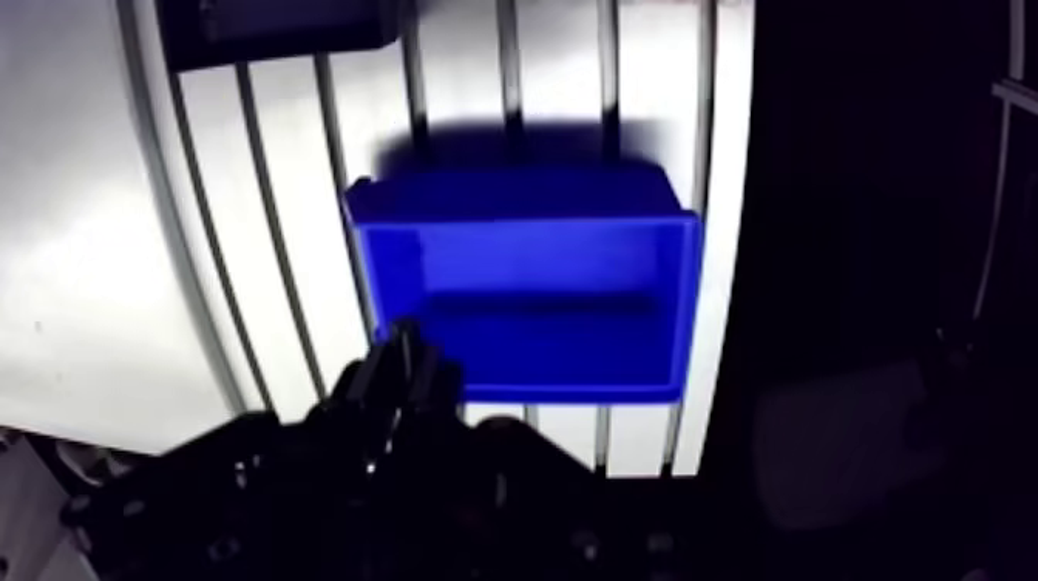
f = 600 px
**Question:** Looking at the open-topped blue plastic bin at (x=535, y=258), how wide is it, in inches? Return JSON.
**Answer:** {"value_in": 4.6}

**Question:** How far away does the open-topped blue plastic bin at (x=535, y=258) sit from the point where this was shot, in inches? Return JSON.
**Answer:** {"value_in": 13.2}

